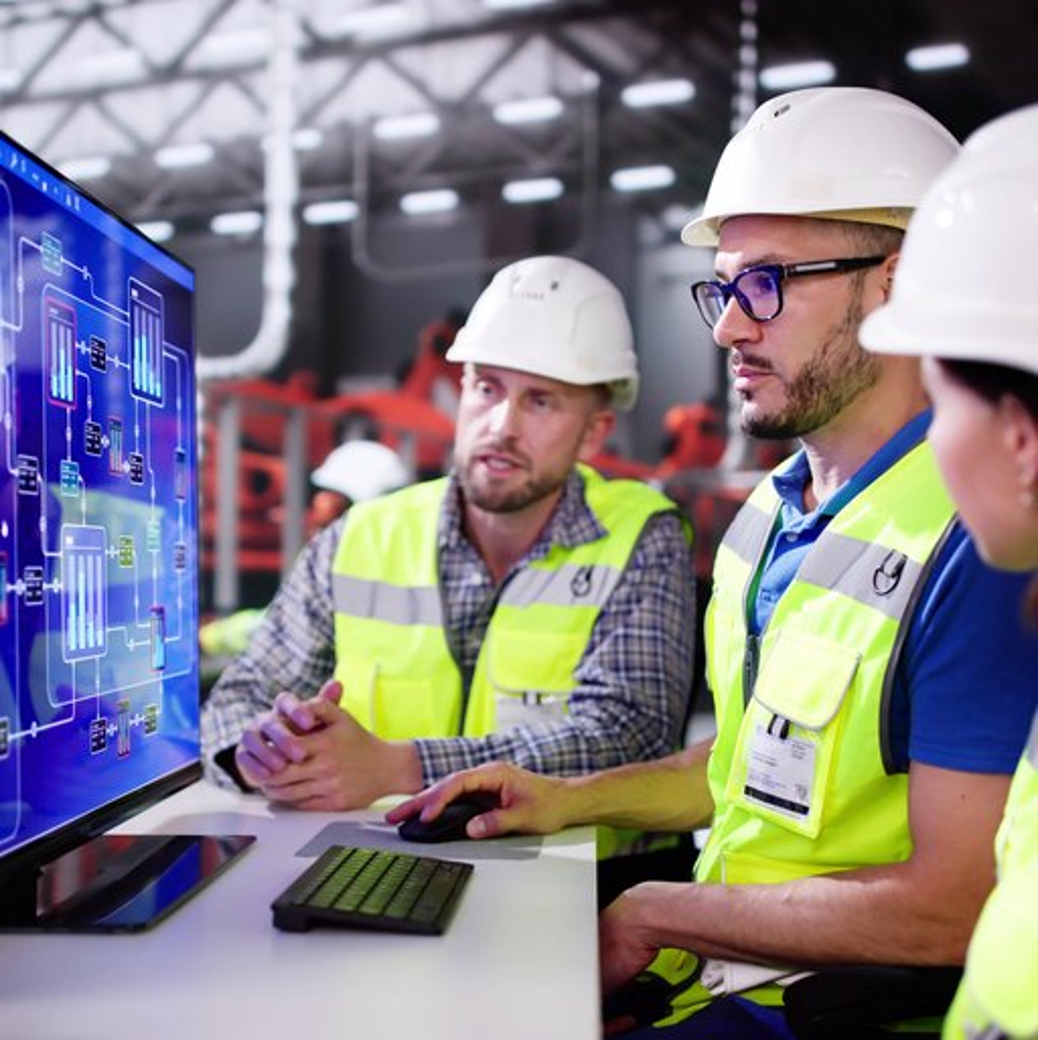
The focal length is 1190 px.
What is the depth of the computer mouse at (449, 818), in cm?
161.5
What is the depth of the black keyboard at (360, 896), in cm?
129.4
